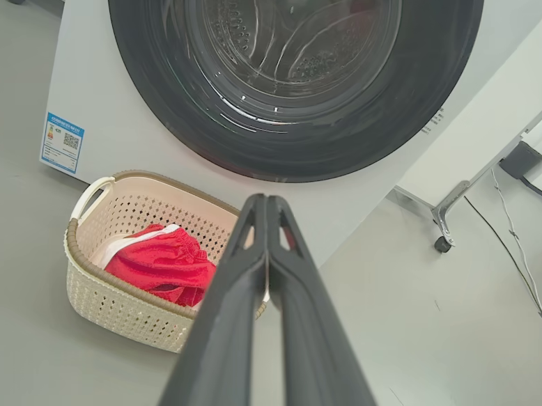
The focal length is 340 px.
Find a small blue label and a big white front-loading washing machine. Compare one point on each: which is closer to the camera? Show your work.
Small blue label: at (63, 135), depth ~ 56.5 cm
Big white front-loading washing machine: at (288, 34), depth ~ 47.5 cm
Compare the depths: 47.5 < 56.5
Closer: big white front-loading washing machine
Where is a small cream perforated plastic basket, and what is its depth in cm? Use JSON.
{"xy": [143, 199], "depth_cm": 55.5}
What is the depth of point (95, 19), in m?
0.456
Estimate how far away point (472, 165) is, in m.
1.096
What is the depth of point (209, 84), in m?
0.479
